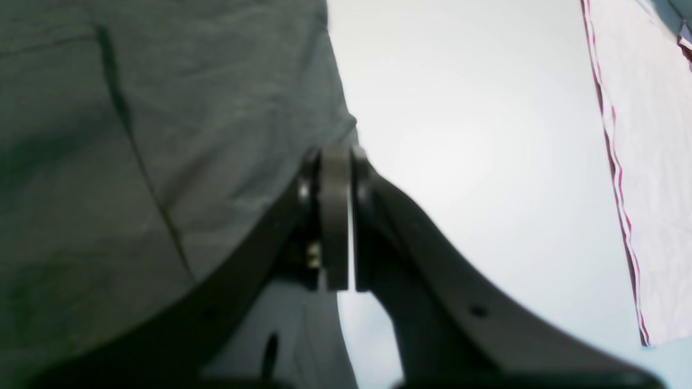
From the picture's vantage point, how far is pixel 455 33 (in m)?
0.300

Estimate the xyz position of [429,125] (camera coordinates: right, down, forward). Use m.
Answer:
(0.063, -0.052, 0.260)

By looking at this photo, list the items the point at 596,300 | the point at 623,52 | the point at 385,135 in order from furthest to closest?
the point at 623,52 > the point at 596,300 > the point at 385,135

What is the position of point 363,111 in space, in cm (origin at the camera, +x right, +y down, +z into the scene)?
(1.1, -5.5, 22.8)

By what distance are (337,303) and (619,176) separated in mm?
392

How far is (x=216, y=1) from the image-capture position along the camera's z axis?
0.626 feet

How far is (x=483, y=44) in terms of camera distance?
1.047ft

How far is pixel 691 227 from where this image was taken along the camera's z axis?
482 mm

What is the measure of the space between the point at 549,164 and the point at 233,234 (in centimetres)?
30.7

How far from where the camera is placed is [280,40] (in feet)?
0.674

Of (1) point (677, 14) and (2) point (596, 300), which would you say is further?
(1) point (677, 14)

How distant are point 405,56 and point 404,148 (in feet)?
0.249

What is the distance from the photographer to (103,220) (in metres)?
0.140

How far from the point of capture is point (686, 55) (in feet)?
2.202

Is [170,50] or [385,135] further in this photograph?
[385,135]

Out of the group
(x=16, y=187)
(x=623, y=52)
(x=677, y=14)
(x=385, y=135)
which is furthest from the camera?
(x=677, y=14)

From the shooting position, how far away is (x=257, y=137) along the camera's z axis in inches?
7.18

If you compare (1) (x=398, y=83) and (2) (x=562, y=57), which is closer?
(1) (x=398, y=83)

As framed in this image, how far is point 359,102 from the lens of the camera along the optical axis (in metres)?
0.228

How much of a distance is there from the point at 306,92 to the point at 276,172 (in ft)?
0.183

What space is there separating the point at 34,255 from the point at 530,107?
0.381 metres

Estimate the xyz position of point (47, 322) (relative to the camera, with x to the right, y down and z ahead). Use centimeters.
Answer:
(-11.1, 4.8, 12.4)

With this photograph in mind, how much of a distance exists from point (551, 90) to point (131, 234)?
40.2 cm
